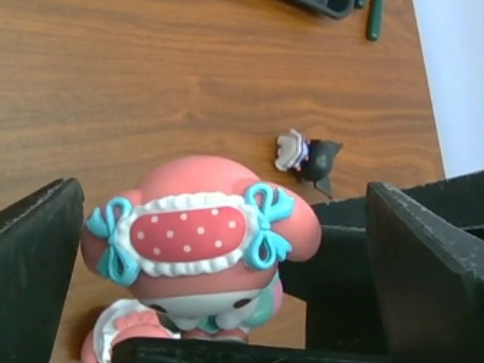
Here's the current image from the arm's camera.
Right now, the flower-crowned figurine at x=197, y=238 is one inch from the gripper tips.
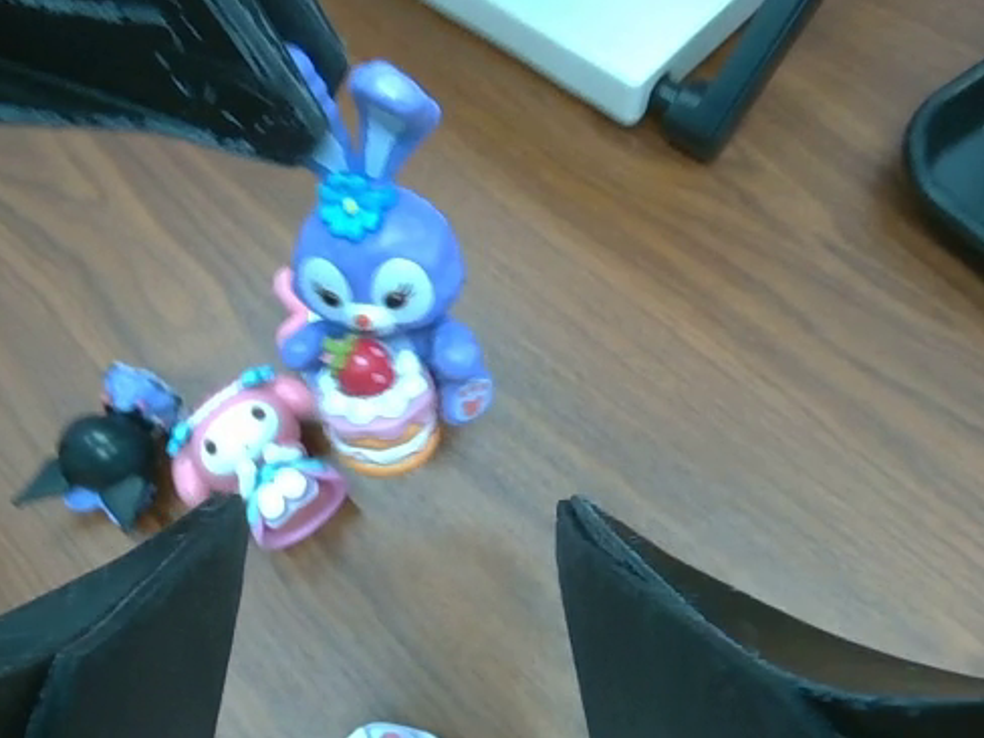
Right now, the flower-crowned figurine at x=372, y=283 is two inches from the gripper tips.
